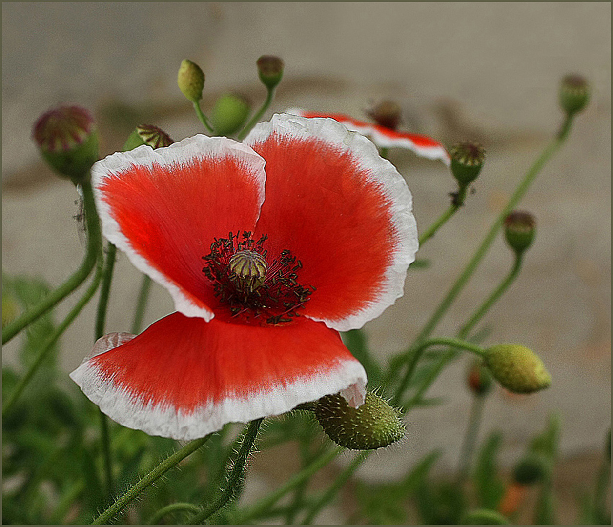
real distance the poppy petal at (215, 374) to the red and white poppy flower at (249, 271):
3 centimetres
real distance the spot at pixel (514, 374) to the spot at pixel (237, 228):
8 centimetres
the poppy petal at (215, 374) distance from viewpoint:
21 centimetres
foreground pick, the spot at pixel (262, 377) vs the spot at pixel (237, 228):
the spot at pixel (262, 377)
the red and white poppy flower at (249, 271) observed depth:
23 centimetres
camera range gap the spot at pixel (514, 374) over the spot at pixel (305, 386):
7 centimetres
